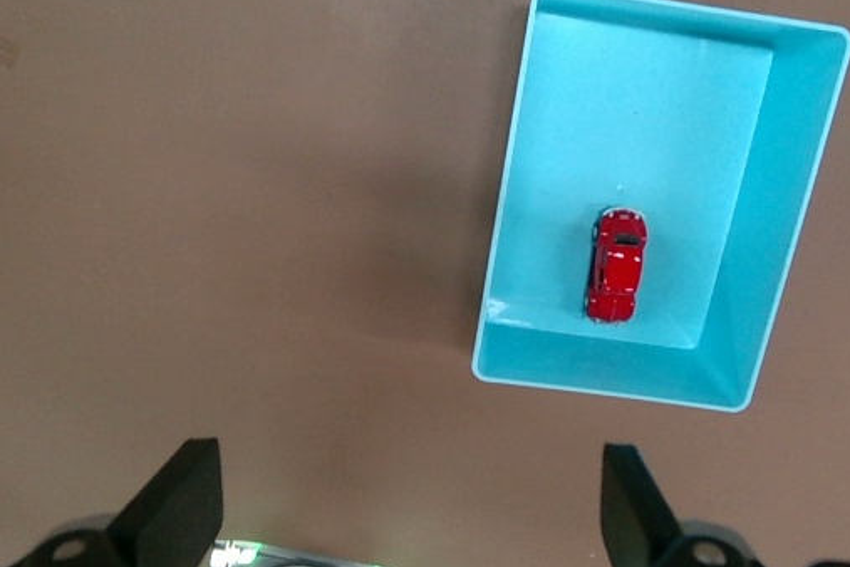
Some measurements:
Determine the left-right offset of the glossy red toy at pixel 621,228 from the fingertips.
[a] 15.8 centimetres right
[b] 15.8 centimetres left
[a] 15.8 centimetres right
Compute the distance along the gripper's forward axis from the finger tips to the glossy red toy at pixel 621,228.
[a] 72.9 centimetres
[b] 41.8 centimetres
[b] 41.8 centimetres
